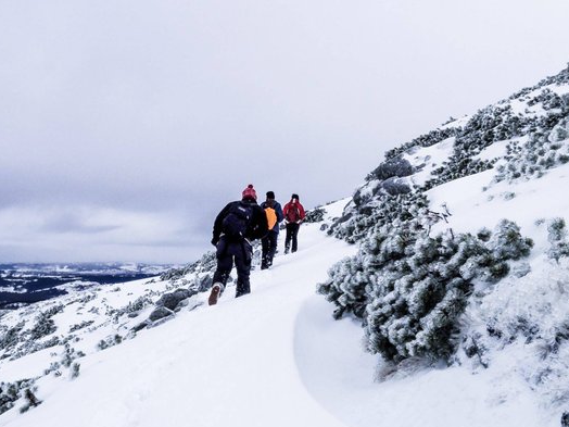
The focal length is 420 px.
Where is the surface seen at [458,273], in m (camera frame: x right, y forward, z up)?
(1.83, 4.58, -0.63)

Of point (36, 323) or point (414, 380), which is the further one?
point (36, 323)

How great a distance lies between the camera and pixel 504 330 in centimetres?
368

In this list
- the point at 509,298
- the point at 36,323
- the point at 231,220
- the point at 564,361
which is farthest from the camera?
the point at 36,323

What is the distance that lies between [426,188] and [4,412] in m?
17.0

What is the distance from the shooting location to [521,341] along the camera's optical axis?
351 cm

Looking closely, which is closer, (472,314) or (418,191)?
(472,314)

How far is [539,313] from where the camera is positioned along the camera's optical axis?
3.47m

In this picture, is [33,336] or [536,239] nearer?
[536,239]

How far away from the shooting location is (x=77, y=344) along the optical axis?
14.0 m

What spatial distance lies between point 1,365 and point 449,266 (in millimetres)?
15770

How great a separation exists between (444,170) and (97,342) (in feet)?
53.4

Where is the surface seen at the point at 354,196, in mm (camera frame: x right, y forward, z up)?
(3554, 21911, 886)

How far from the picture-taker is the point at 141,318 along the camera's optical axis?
13.0 m

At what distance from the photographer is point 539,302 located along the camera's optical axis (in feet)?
11.6

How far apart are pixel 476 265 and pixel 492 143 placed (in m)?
17.8

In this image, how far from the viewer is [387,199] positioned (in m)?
18.1

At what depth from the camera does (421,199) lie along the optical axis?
45.7 ft

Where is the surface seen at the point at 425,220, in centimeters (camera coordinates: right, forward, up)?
(192, 594, -9)

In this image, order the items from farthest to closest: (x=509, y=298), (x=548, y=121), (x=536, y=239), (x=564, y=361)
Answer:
(x=548, y=121), (x=536, y=239), (x=509, y=298), (x=564, y=361)

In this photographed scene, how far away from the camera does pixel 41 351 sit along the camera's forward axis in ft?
47.0

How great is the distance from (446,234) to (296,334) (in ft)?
7.73

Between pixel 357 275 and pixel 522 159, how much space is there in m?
4.81
